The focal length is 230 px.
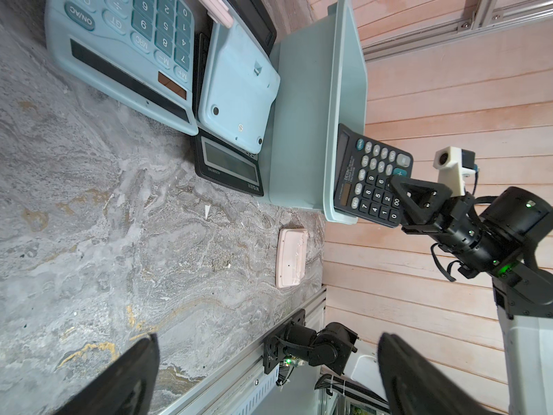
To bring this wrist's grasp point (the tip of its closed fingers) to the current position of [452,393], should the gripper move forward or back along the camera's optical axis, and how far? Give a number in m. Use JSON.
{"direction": "back", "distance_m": 0.028}

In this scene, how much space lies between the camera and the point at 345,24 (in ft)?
1.02

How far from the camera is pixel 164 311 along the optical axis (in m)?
0.25

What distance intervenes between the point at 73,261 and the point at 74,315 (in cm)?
4.2

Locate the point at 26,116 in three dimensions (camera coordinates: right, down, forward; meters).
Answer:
(-0.172, -0.059, 0.155)

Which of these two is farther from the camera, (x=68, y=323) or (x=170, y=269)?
(x=170, y=269)

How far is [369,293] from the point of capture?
0.76 meters

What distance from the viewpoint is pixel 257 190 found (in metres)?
0.34

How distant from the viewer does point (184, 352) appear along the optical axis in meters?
0.28

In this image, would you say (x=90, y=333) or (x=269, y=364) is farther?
(x=269, y=364)

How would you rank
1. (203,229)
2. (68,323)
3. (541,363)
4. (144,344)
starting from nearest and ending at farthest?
(144,344)
(68,323)
(203,229)
(541,363)

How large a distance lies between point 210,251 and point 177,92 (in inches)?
7.20

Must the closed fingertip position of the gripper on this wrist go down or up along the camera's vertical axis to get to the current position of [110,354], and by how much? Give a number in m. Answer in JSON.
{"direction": "down", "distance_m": 0.075}

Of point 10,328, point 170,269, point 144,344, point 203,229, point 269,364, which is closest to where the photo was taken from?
point 144,344

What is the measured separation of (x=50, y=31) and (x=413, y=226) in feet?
1.45

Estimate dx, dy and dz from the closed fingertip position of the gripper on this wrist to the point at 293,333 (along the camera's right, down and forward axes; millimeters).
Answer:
(41, 205, 409)

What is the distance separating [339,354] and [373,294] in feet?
1.16

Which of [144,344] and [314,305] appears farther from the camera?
[314,305]

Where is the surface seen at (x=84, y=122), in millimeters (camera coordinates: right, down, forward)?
(-156, -65, 184)

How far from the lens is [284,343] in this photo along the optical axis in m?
0.47

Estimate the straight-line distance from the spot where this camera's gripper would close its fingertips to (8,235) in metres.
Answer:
0.19

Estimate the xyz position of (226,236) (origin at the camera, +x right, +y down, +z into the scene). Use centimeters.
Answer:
(-7.4, 4.0, 34.0)

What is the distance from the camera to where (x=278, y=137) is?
35.0cm

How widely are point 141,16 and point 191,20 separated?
6.7 cm

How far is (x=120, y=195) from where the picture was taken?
0.21 meters

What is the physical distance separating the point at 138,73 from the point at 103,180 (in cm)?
9.1

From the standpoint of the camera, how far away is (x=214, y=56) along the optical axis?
247 millimetres
